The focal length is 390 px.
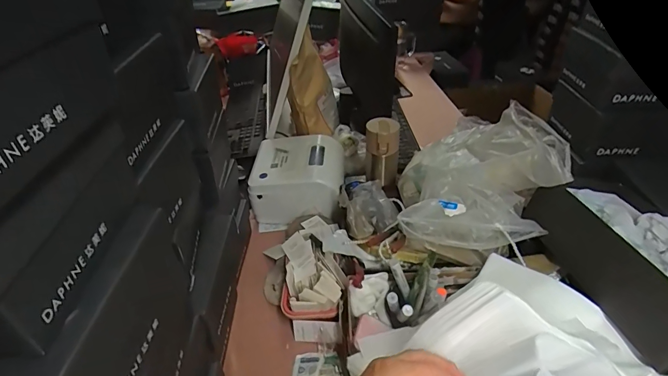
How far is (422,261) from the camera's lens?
640 mm

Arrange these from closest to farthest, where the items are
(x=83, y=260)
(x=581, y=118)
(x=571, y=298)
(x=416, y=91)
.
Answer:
(x=83, y=260) < (x=571, y=298) < (x=581, y=118) < (x=416, y=91)

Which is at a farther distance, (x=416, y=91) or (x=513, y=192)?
(x=416, y=91)

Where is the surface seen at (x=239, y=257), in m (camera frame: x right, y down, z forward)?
(-0.173, 0.126, 0.721)

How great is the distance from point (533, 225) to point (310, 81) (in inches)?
22.88

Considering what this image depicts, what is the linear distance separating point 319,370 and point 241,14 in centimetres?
141.6

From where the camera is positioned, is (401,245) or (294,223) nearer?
(401,245)

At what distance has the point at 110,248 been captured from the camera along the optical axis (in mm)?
291

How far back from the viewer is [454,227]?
624mm

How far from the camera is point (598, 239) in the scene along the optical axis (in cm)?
61.8

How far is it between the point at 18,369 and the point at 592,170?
2.737 ft

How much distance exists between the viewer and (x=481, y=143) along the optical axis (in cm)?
71.9

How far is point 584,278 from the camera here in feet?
2.00

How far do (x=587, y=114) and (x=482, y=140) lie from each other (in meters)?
0.19

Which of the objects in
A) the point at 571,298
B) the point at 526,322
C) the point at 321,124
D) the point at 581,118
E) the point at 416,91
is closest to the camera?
the point at 526,322

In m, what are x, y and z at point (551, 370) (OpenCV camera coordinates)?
(0.223, 0.187, 0.404)

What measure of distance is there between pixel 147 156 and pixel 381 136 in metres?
0.45

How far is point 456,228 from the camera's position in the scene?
633mm

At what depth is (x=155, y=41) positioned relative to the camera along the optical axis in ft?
1.37

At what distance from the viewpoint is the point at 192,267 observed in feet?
1.68

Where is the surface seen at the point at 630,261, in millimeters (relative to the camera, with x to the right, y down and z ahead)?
(443, 109, 588)

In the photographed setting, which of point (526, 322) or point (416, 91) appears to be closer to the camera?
point (526, 322)

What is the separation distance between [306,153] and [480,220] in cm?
40.0
